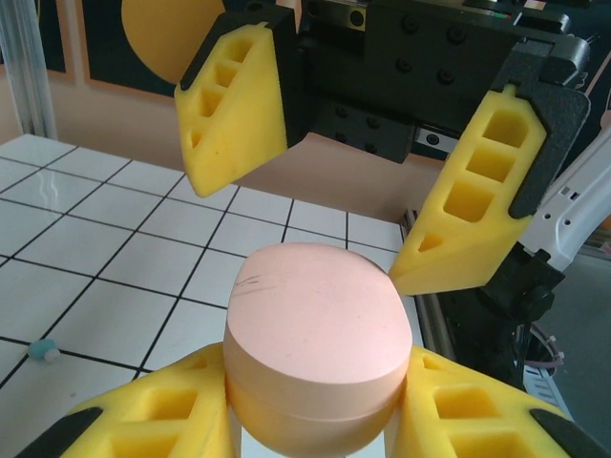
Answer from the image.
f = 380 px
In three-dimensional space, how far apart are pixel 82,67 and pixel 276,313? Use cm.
76.2
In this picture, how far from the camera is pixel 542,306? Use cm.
39.0
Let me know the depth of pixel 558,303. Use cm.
58.3
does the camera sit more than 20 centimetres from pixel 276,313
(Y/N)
N
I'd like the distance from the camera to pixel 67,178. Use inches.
23.1
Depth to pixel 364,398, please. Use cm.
6.5
